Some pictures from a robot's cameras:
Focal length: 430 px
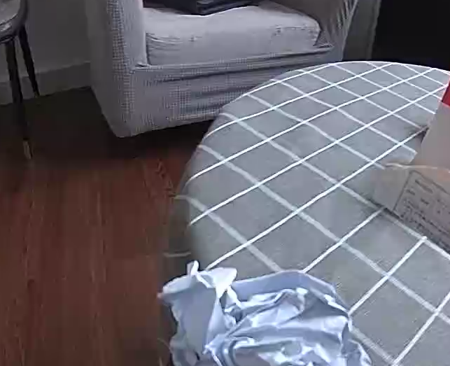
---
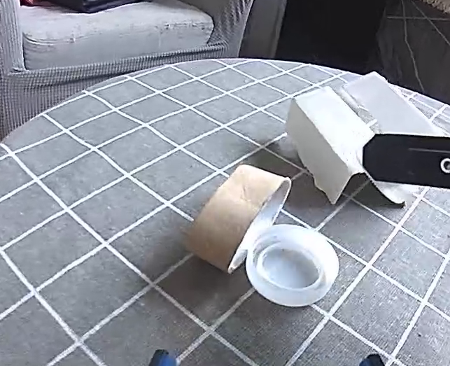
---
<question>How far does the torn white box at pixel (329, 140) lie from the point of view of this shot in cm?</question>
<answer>23.1 cm</answer>
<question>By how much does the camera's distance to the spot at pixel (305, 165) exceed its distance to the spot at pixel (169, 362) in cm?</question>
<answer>14.9 cm</answer>
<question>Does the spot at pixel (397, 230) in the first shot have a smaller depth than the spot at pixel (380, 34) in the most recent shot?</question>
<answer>Yes</answer>
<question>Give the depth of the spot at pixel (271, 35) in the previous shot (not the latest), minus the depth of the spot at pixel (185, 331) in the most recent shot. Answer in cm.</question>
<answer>92.1 cm</answer>
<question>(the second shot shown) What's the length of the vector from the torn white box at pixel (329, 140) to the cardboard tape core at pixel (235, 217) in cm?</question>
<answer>8.7 cm</answer>
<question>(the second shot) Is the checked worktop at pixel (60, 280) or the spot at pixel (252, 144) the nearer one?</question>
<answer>The checked worktop at pixel (60, 280)</answer>
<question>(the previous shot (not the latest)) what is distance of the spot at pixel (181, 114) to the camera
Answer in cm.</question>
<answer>112.6 cm</answer>
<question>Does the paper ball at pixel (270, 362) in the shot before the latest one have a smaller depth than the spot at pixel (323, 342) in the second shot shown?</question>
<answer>Yes</answer>
